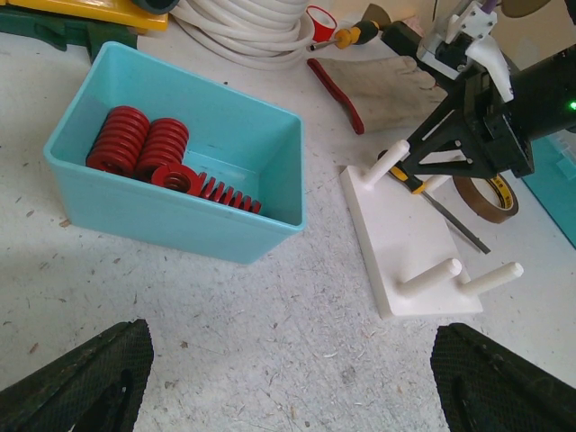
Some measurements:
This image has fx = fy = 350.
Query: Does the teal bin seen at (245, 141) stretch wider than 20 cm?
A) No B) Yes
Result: A
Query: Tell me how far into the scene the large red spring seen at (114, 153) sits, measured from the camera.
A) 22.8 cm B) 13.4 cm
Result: A
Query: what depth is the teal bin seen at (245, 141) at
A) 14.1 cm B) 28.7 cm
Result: B
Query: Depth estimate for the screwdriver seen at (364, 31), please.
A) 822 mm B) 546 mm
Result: B
